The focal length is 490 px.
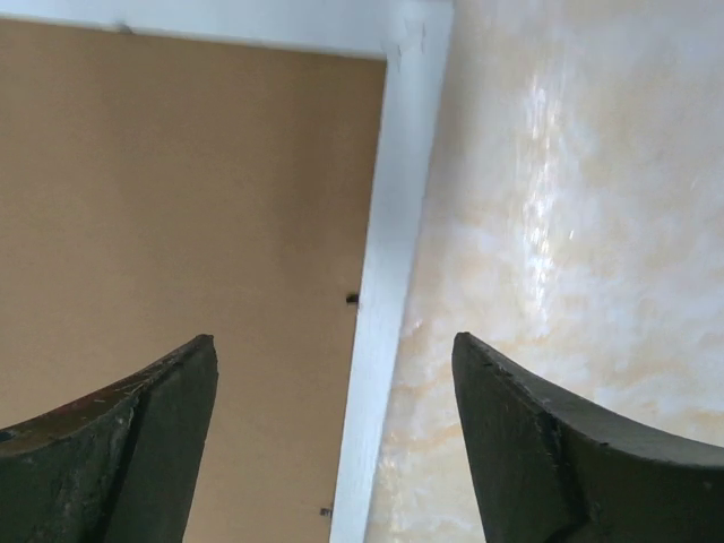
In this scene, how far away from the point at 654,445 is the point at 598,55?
0.14m

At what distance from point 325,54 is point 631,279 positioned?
0.15 m

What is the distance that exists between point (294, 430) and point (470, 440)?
0.15 meters

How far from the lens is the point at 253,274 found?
21.9 centimetres

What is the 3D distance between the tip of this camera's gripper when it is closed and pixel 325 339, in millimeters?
85

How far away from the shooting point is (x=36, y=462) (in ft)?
0.20

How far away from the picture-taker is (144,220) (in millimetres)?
212

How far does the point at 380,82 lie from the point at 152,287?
139 millimetres

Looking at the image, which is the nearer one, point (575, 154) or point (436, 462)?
point (575, 154)

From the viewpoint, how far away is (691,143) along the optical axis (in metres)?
0.18

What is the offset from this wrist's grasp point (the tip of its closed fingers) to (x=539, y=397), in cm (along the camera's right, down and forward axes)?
(4.3, 0.3, -5.4)

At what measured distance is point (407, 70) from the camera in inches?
7.00

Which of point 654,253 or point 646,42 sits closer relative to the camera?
point 646,42

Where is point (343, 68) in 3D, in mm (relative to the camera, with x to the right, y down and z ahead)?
(-7, -74, 178)

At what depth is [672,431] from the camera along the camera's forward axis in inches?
9.05

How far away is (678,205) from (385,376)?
5.55 inches

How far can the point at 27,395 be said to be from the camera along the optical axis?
0.26 meters

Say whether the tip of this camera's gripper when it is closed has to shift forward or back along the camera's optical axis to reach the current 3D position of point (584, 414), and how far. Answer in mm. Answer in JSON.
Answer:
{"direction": "back", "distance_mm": 62}

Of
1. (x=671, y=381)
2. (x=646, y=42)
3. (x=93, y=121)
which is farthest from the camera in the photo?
(x=671, y=381)

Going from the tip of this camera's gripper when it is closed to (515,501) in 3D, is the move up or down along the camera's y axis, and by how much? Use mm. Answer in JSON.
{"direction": "down", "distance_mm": 23}

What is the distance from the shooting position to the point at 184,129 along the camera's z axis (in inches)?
7.58

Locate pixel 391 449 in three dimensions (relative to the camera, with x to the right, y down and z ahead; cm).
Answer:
(1.5, 9.4, 25.7)

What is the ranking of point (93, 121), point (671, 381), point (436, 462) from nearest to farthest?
point (93, 121) → point (671, 381) → point (436, 462)

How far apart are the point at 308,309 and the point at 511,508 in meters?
0.14

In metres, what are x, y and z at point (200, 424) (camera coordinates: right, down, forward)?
(-0.043, 0.041, 0.128)

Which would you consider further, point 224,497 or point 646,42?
point 224,497

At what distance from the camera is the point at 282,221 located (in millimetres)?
206
